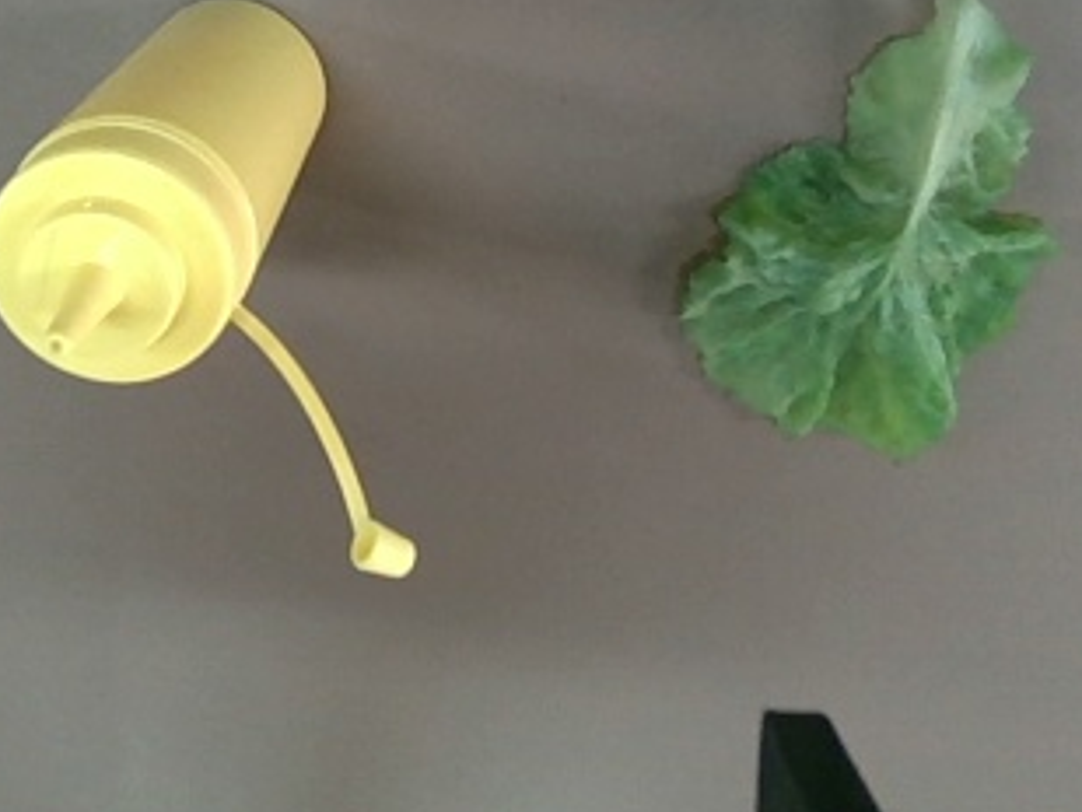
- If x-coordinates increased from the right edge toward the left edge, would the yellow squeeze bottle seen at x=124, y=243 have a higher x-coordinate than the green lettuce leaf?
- yes
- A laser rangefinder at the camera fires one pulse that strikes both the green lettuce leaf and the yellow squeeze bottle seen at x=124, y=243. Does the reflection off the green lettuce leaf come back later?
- yes
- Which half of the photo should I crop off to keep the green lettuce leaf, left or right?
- left
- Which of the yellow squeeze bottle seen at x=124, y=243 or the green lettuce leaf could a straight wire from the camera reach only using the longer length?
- the green lettuce leaf
